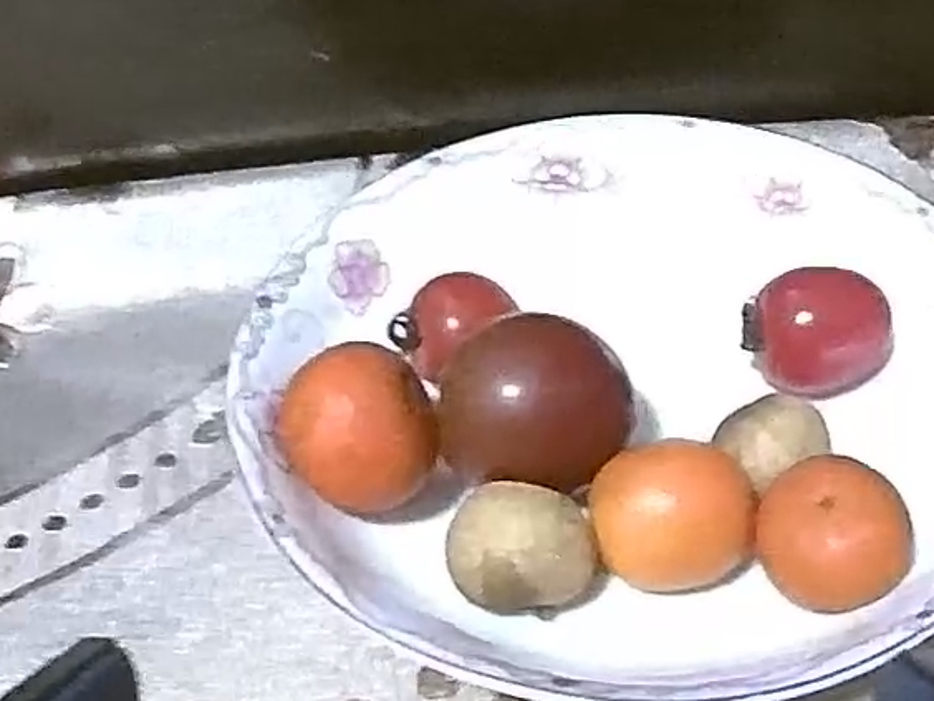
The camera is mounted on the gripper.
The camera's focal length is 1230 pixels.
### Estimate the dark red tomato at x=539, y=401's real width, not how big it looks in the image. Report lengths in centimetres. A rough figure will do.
4

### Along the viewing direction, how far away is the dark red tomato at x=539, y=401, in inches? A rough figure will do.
10

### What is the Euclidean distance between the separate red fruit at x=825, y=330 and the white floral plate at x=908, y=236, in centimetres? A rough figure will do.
4

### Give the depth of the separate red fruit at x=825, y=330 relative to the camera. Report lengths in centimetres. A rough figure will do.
27

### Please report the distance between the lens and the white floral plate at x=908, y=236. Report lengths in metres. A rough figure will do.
0.30

